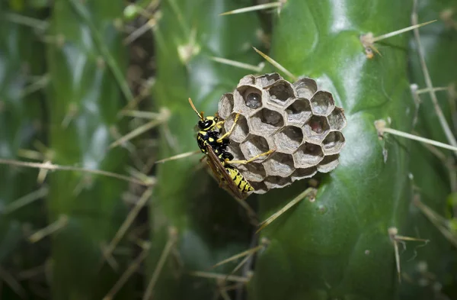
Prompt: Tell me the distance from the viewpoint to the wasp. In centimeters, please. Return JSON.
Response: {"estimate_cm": 11.9}

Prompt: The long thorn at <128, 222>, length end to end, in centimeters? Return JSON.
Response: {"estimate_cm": 2.0}

